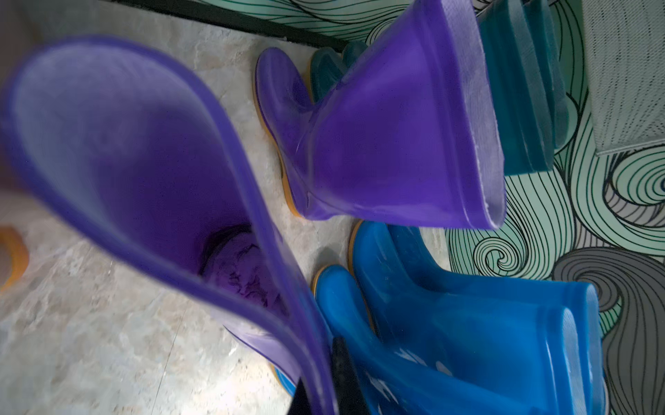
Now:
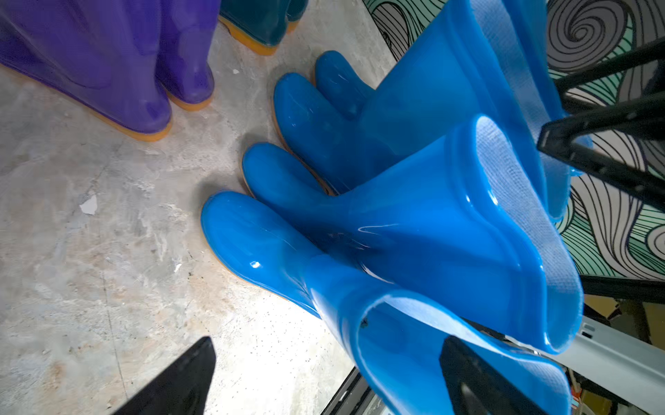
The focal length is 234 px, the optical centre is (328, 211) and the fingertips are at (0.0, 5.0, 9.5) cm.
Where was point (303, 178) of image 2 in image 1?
[361, 309]
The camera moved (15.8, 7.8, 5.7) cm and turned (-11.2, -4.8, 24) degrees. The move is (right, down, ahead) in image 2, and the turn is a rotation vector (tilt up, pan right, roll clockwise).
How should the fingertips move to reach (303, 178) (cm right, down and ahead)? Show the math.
Same point in image 1: (361, 309)
Lens distortion: small
With the camera's turn undone = (361, 309) rotated by (11.2, 4.8, -24) degrees = (405, 237)
Disparity in x = 405 − 303 = 102 px
Pixels from centre = 405 − 328 = 77 px
Depth = (focal length × move right − pixels from centre × move ahead) ÷ disparity = (234 × 15.8 − 77 × 5.7) ÷ 102 = (3697.2 − 438.9) ÷ 102 = 3258.3 ÷ 102 = 31.9 cm
Right of the camera ≈ -3.4 cm
Down from the camera ≈ -4.3 cm
Offset = (right, down, depth) − fingertips = (-3.4, -4.3, 31.9) − (0.0, 5.0, 9.5) = (-3.4, -9.3, 22.4) cm
If I closed now, would that point be between the fingertips? no
